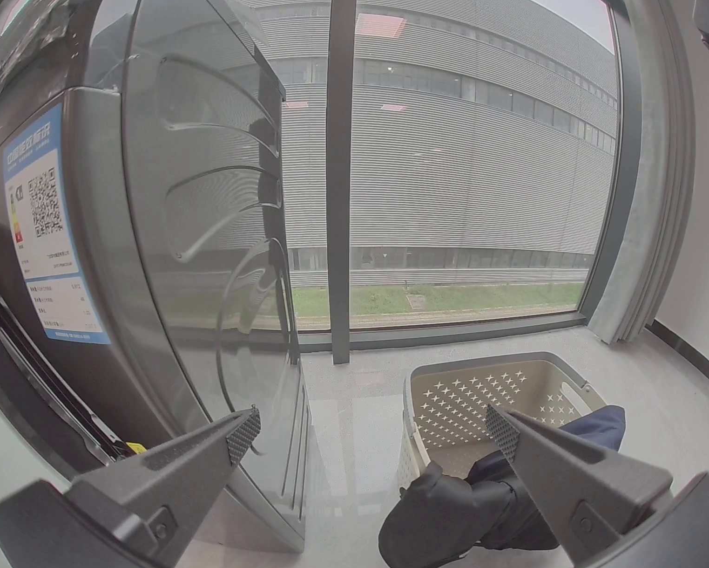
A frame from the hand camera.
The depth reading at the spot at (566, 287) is 1.088 meters.
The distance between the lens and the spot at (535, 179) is 0.837 meters.
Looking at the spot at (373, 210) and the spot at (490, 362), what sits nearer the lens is the spot at (490, 362).
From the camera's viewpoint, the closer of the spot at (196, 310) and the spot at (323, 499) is the spot at (196, 310).
